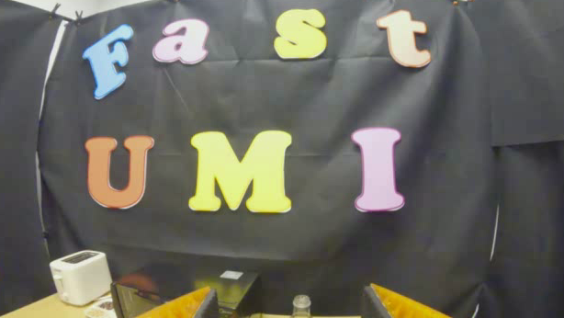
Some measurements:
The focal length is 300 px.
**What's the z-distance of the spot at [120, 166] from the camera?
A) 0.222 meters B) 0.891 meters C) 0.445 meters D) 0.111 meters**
B

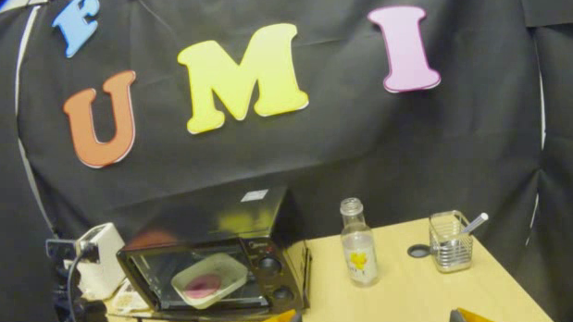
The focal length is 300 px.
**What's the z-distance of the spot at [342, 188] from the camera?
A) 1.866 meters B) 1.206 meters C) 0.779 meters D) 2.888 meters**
C

